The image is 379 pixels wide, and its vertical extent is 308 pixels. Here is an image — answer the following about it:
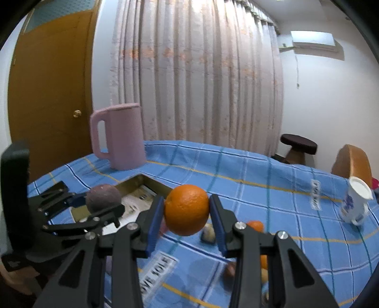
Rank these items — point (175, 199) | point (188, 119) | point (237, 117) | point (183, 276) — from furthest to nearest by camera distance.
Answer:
point (237, 117) → point (188, 119) → point (183, 276) → point (175, 199)

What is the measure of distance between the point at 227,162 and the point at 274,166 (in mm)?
145

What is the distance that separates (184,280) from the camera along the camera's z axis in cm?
15.4

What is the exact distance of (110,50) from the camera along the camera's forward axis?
0.708m

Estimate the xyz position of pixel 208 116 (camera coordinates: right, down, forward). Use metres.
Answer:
(0.235, -0.449, 1.370)

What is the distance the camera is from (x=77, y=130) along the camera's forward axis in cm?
86.8

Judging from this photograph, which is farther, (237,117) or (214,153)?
(237,117)

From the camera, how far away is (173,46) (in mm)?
902

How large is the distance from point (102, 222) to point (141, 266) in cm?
10.5

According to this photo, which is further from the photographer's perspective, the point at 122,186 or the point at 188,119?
the point at 188,119

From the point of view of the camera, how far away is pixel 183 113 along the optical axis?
4.069 feet

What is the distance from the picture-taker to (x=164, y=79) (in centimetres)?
100.9

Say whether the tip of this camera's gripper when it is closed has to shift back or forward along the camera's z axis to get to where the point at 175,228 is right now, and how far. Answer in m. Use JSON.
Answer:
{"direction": "back", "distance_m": 0.019}

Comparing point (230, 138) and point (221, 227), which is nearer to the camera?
point (221, 227)

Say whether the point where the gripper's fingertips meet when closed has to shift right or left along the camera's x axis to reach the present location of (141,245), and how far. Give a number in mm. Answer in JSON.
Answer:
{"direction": "left", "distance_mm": 23}

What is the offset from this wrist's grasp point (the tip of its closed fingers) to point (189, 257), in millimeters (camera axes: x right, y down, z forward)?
(6, 112, 64)

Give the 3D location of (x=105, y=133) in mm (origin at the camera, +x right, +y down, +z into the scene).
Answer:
(-268, -97, 433)

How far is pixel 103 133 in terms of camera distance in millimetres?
1032

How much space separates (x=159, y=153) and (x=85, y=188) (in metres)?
0.292

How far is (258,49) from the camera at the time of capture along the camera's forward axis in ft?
4.403

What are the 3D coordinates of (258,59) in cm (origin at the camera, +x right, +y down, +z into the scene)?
(99.2, -139.2, 140.4)

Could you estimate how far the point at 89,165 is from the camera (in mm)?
451

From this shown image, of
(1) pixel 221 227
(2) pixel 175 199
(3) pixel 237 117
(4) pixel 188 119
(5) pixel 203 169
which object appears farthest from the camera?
(3) pixel 237 117

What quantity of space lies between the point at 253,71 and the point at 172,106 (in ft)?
4.063

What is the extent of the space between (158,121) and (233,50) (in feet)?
3.714

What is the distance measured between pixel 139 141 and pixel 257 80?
184.5 centimetres

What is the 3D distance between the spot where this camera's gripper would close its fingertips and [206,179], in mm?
280
